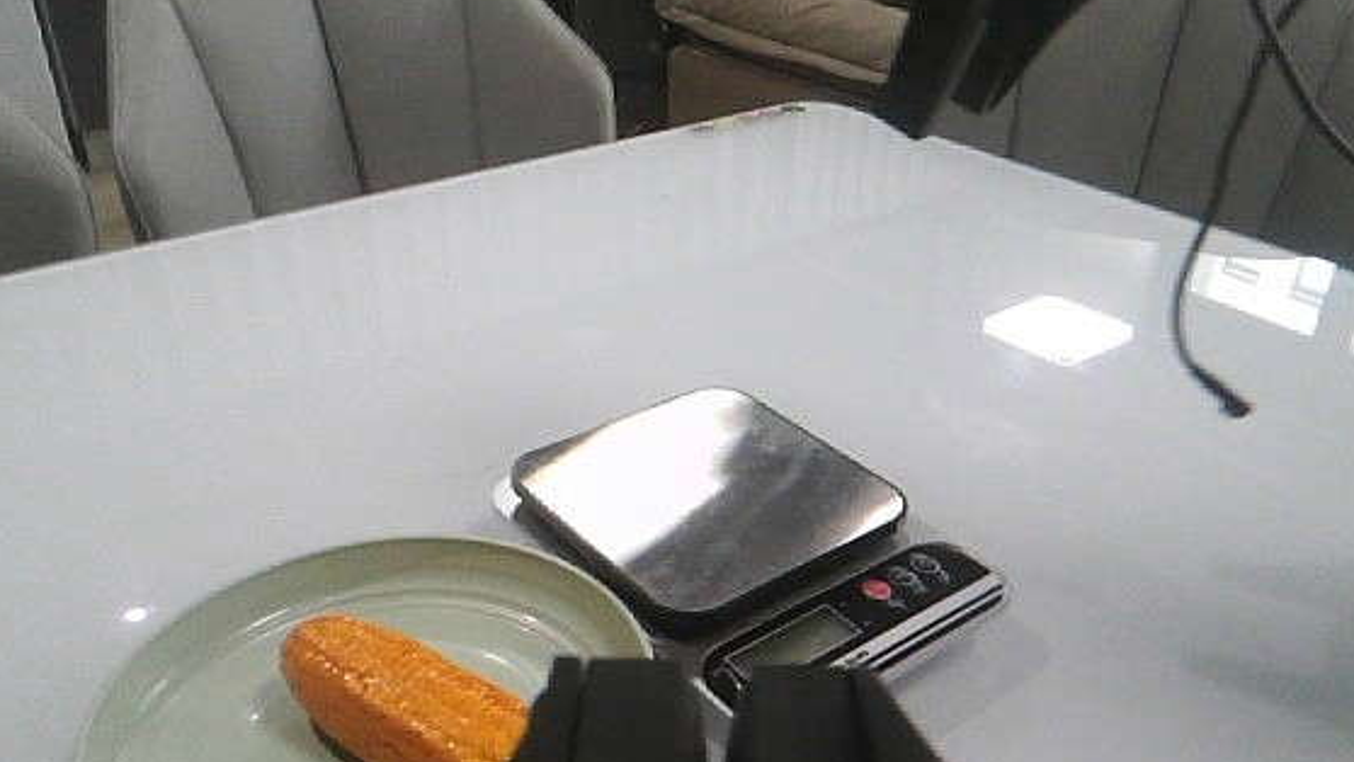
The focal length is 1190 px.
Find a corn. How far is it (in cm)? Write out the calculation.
Position in the image: (408, 712)
Opposite edges: (359, 758), (430, 651)
Apparent size = sqrt((430 - 359)^2 + (758 - 651)^2) = 128 px
Real size ≈ 4.2 cm
Distance = focal length * real size / apparent size = 1190 * 4.2 / 128 = 39.0 cm
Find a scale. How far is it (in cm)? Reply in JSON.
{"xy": [748, 542], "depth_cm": 49.2}
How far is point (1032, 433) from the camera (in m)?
0.643
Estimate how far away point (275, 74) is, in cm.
111.9
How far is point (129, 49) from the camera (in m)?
1.011
